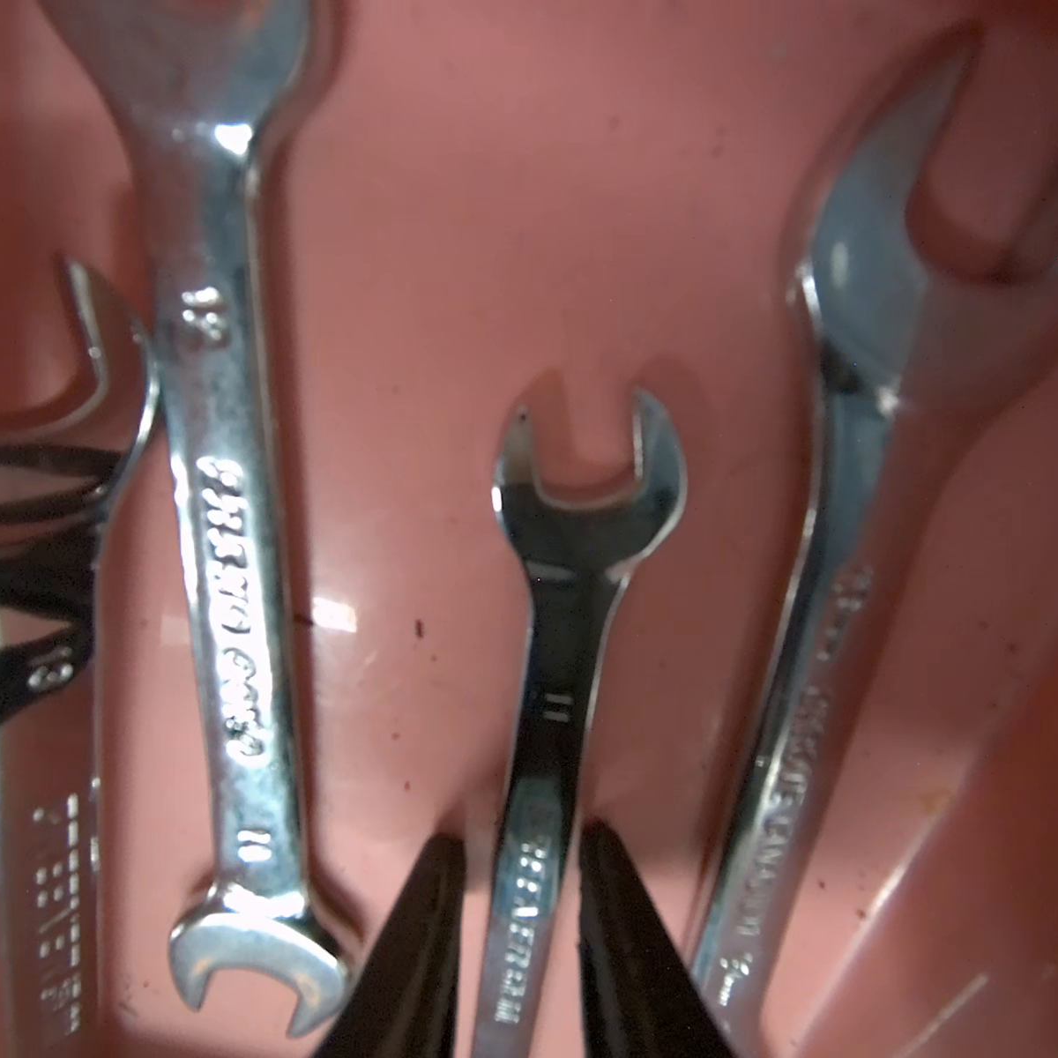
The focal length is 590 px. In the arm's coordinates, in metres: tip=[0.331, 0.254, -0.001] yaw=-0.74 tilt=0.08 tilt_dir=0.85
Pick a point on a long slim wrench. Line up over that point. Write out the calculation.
Long slim wrench: pixel (584, 548)
Where the gripper would land: (506, 865)
Error right in the image ≈ 0.010 m
Error up in the image ≈ 0.053 m
Image right, in the arm's axes = (cos(yaw), sin(yaw)) = (cos(-0.74), sin(-0.74)) = (0.738, -0.674)
Image up, in the arm's axes = (-sin(yaw), cos(yaw)) = (0.674, 0.738)
Move = error right × image right + error up × image up = 0.010 × (0.738, -0.674) + 0.053 × (0.674, 0.738) = (0.043, 0.032) m
Goal = tip + move = (0.331, 0.254) + (0.043, 0.032) = (0.374, 0.286) m
Length of the move = √(0.043² + 0.032²) = 0.054 m
Lined up before moving (within 0.02 m)? 0.054 ≥ 0.02, so no
